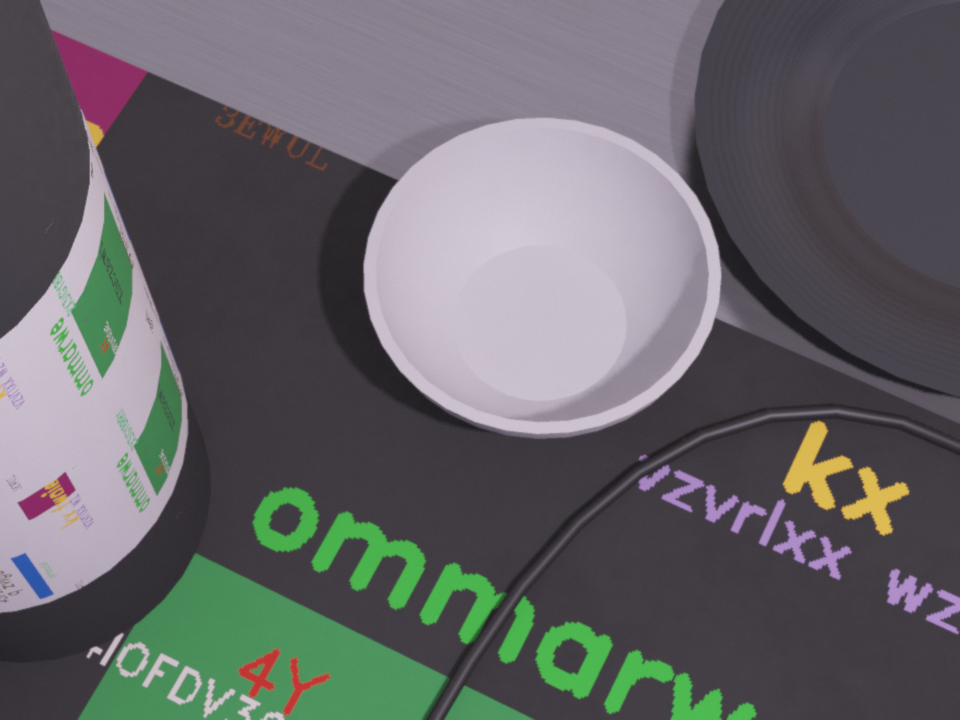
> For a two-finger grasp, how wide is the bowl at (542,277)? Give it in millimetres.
88 mm.
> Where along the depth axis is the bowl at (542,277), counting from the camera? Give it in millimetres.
497 mm.
